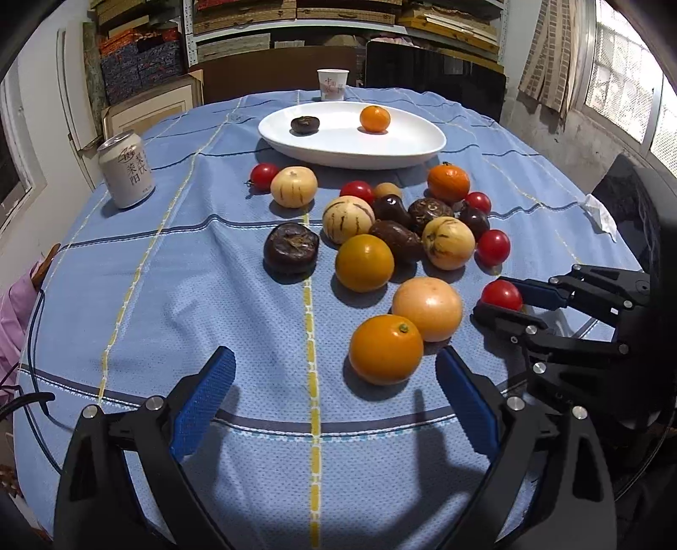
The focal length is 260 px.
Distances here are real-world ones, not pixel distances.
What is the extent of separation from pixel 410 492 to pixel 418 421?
1.58 inches

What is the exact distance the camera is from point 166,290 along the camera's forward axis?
167 millimetres

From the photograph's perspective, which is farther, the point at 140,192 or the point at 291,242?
the point at 140,192

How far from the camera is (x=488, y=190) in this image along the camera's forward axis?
27.4 cm

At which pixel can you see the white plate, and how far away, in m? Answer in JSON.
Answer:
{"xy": [350, 146], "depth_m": 0.315}

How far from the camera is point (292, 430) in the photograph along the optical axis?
0.115m

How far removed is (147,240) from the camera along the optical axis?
0.205 meters

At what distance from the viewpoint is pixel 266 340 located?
147 millimetres

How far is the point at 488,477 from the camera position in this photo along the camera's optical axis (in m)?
0.041

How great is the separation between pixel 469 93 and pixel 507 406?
2140 millimetres

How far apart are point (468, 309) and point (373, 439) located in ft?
0.360

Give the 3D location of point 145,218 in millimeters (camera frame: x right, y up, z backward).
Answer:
(-209, 66, -227)

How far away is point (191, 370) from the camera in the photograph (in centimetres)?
12.9

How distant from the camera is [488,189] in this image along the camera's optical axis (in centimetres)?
27.5

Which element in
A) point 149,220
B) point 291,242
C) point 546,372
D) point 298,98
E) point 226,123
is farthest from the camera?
point 298,98

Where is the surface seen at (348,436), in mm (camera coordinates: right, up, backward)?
(7, -79, -114)

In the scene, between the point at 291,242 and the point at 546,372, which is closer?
the point at 546,372

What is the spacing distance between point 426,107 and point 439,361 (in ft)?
2.266
